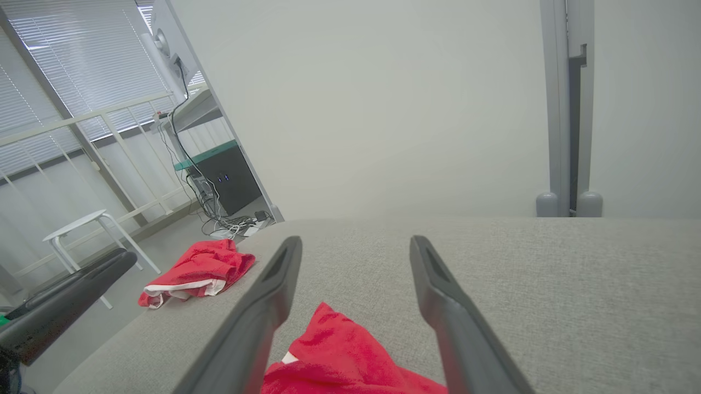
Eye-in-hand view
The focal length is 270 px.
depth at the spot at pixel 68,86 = 7 feet
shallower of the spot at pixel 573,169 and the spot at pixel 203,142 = The spot at pixel 573,169
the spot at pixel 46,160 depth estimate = 7 feet
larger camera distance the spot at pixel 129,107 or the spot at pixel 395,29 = The spot at pixel 129,107
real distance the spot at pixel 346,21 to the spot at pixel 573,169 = 2 feet
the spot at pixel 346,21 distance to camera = 2 feet
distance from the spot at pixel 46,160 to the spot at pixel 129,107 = 3 feet
